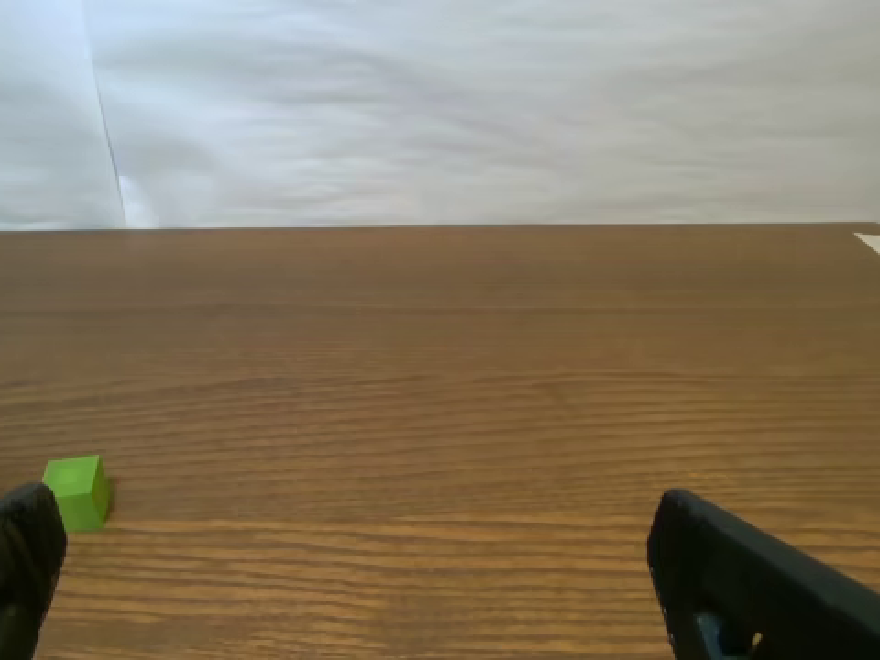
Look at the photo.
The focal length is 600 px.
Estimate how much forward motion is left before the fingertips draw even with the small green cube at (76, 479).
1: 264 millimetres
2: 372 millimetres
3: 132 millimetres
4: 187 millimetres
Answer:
3
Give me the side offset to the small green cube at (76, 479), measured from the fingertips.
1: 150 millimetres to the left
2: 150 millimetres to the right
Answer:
1
